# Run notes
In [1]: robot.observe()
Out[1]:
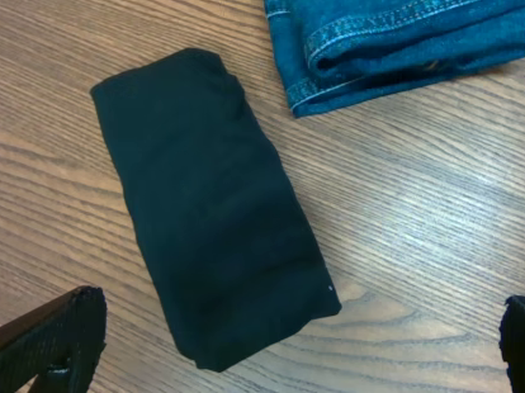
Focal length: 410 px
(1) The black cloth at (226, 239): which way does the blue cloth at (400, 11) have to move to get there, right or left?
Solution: left
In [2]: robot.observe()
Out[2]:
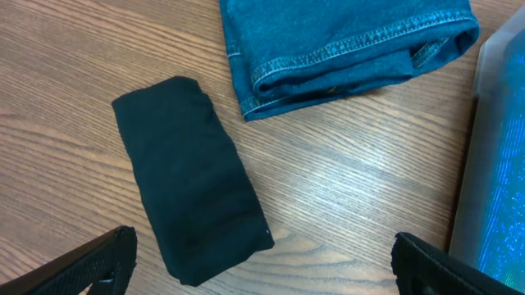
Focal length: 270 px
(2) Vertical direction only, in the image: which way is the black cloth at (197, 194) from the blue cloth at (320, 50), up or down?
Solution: down
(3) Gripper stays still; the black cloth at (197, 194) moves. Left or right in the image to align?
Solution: right
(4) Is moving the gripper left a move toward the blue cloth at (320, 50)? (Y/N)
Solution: N
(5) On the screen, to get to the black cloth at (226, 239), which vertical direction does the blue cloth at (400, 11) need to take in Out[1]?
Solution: down
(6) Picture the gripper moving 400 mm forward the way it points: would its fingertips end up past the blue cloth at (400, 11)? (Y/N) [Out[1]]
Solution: Y
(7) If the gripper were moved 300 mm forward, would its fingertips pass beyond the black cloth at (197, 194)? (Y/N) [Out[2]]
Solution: Y
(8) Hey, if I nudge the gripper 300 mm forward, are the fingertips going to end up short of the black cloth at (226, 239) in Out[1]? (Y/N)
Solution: N
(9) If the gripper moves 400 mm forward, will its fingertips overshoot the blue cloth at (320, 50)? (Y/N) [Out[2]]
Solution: Y
